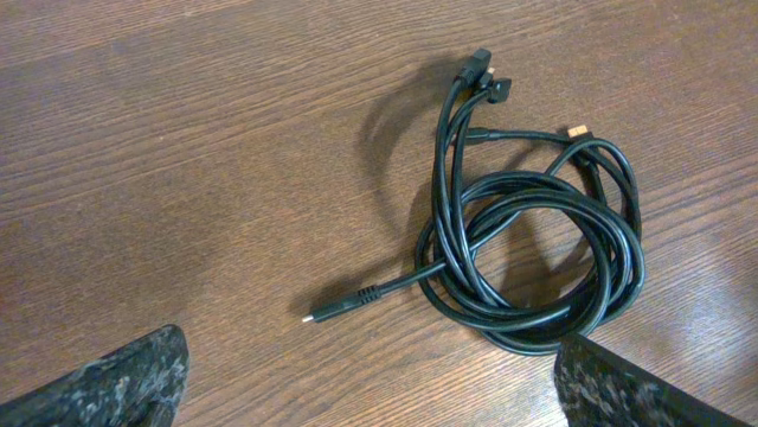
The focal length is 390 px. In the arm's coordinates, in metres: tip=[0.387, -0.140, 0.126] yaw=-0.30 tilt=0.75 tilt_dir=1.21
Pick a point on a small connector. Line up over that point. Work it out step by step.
Small connector: pixel (471, 71)
Where the gripper would land: (365, 339)
Gap right in the image: about 0.064 m
Gap up in the image: about 0.162 m
Image right, in the arm's axes = (cos(yaw), sin(yaw)) = (cos(-0.30), sin(-0.30)) = (0.955, -0.296)
Image up, in the arm's axes = (-sin(yaw), cos(yaw)) = (0.296, 0.955)
Move = gap right * image right + gap up * image up = 0.064 * (0.955, -0.296) + 0.162 * (0.296, 0.955) = (0.109, 0.136) m
Target = tip + move = (0.387, -0.140) + (0.109, 0.136) = (0.496, -0.004) m
Distance to move = sqrt(0.109^2 + 0.136^2) = 0.174 m
Lined up already (within 0.02 m)? 0.174 >= 0.02, so no
